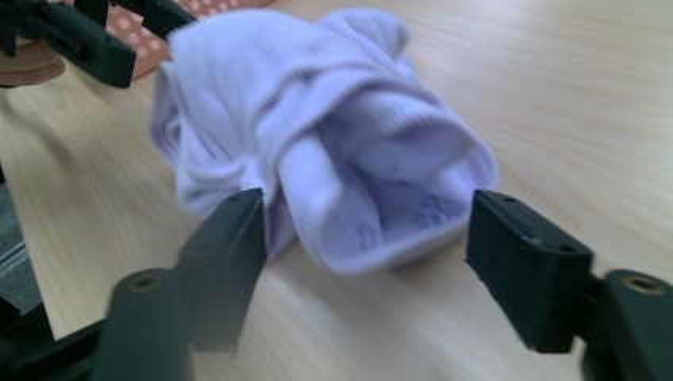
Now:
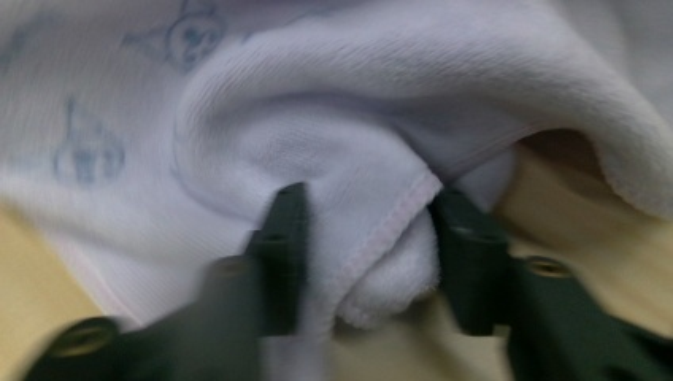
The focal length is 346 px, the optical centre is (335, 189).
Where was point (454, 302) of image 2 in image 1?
on the gripper
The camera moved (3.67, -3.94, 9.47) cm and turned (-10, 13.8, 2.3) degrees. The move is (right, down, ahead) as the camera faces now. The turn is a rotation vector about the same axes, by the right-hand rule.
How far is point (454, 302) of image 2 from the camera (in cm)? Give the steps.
Match in image 1: it moves with the camera, so can't triangulate
Estimated depth ≈ 8.2 cm
